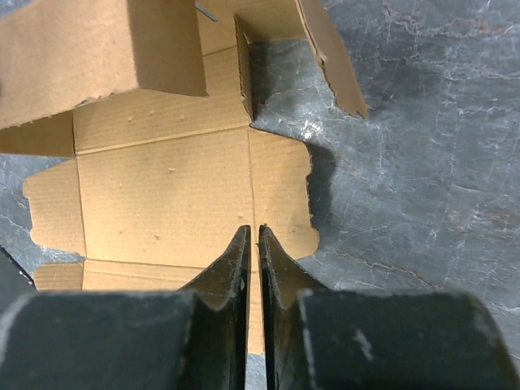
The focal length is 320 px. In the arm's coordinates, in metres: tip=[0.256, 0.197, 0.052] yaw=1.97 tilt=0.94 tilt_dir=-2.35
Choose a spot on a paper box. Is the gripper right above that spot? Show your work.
Paper box: at (132, 88)
Going straight down, the gripper lands at: (285, 224)
Offset right in the image ≈ -0.026 m
Offset up in the image ≈ 0.060 m
Image right, in the arm's axes = (cos(yaw), sin(yaw)) = (cos(1.97), sin(1.97)) = (-0.389, 0.921)
Image up, in the arm's axes = (-sin(yaw), cos(yaw)) = (-0.921, -0.389)
Move = offset right × image right + offset up × image up = -0.026 × (-0.389, 0.921) + 0.060 × (-0.921, -0.389) = (-0.045, -0.047) m
New position = tip + move = (0.256, 0.197) + (-0.045, -0.047) = (0.211, 0.150) m
Length of the move = √((-0.045)² + (-0.047)²) = 0.065 m
Lined up (within 0.02 m)? 0.065 ≥ 0.02, so no
